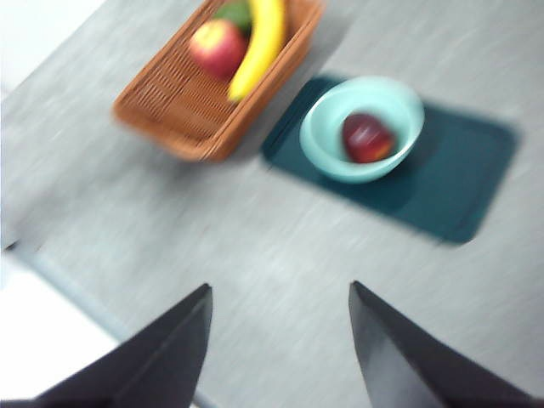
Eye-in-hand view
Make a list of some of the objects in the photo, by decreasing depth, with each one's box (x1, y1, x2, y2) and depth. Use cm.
1. brown wicker basket: [113, 0, 324, 161], 55.8 cm
2. red yellow apple: [189, 20, 247, 80], 51.9 cm
3. yellow banana: [229, 0, 286, 102], 51.4 cm
4. light green bowl: [300, 76, 424, 184], 41.9 cm
5. dark green tray: [262, 76, 517, 243], 41.1 cm
6. dark red apple: [342, 113, 395, 163], 40.6 cm

